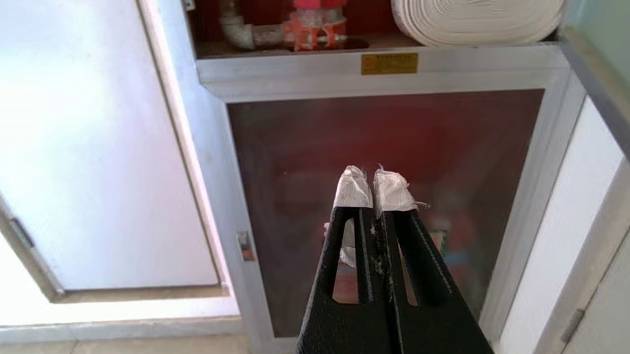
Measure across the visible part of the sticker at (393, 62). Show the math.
Physical size ≈ 8.8 cm
Opposite edges: (361, 64), (417, 62)
Size in the image = √((417 - 361)² + (64 - 62)²) = 56 px
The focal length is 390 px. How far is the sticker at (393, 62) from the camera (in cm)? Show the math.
Distance from the camera = focal length × physical size / size in the image = 390 × 8.8 / 56 = 61.3 cm
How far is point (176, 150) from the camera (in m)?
0.944
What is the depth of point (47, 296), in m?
1.213
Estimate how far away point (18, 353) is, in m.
1.285
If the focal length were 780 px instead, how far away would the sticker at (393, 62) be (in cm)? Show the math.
Distance from the camera = focal length × physical size / size in the image = 780 × 8.8 / 56 = 122.6 cm
